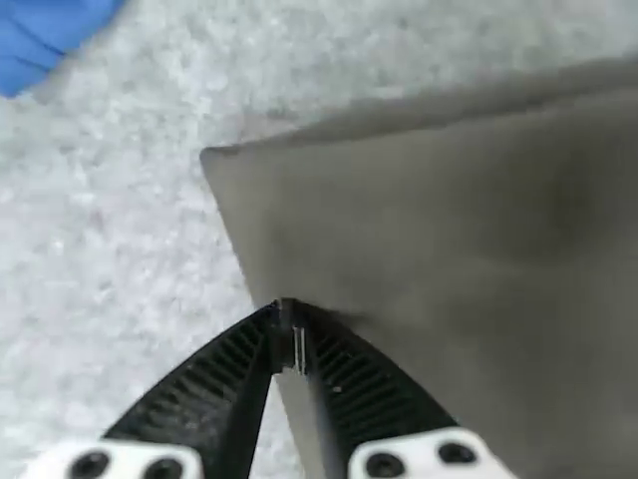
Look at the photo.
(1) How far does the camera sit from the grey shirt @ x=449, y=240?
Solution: Close to 12 cm.
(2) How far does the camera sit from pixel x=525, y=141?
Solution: Close to 11 cm.
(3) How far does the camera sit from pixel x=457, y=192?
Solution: Close to 12 cm.
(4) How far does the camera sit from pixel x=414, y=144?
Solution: Close to 11 cm.
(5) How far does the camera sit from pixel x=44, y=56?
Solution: Close to 11 cm.
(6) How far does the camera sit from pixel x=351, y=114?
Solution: Close to 11 cm.
